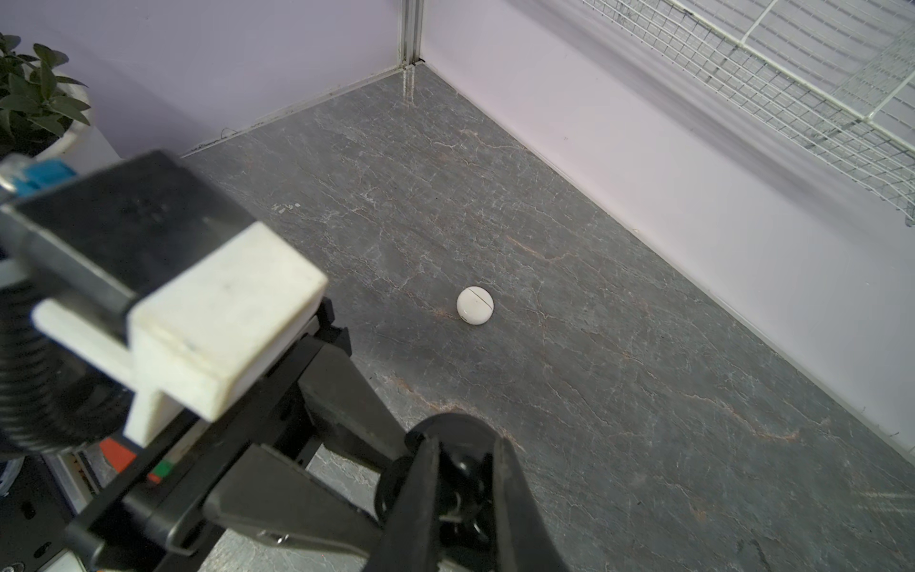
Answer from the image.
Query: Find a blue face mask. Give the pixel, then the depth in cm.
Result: I don't see any blue face mask in this image.
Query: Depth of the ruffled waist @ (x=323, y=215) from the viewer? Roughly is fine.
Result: I can't spot any ruffled waist.
Query: Does this frame include the table? Reply YES or NO.
Result: YES
